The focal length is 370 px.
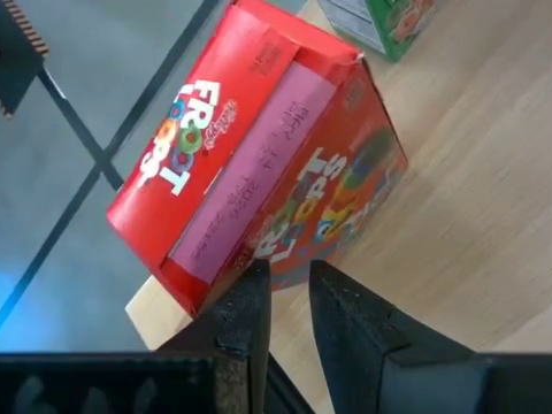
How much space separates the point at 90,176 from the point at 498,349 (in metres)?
1.865

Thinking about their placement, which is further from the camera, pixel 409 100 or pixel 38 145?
pixel 38 145

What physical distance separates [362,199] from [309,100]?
0.246 feet

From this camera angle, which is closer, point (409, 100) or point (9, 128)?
point (409, 100)

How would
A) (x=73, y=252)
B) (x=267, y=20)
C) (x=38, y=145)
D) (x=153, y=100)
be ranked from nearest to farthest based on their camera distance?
(x=267, y=20) → (x=153, y=100) → (x=73, y=252) → (x=38, y=145)

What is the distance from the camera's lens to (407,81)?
19.2 cm

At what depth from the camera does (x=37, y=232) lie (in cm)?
188.7

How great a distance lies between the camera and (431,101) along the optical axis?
18.6cm

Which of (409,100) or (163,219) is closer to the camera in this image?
(163,219)

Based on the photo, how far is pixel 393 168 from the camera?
162 mm

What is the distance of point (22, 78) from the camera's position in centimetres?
206.8

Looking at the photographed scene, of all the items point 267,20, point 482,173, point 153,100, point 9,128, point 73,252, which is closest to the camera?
point 267,20

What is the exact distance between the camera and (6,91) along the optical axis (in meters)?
2.134

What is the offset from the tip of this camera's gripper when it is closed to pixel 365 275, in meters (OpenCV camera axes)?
(0.041, 0.015, 0.084)

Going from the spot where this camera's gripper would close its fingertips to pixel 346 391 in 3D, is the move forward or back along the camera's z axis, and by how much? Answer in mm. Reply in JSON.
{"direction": "back", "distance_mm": 35}

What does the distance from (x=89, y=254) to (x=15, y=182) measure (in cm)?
77.2

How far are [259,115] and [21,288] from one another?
91.84 inches

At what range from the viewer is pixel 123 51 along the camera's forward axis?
170.4cm

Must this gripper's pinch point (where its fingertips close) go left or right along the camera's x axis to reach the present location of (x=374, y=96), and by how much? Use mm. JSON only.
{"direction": "right", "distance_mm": 22}

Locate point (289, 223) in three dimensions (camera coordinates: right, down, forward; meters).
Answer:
(0.004, 0.005, 0.104)

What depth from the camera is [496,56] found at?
0.176 m

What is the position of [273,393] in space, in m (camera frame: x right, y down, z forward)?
(-0.002, 0.108, 0.213)

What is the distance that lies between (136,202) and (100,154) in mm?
1821

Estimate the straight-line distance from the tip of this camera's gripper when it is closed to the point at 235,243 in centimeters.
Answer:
2.9

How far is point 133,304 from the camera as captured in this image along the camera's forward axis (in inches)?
17.81

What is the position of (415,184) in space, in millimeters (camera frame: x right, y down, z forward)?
(68, -11, 186)

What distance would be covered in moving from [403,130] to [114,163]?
169.1 centimetres
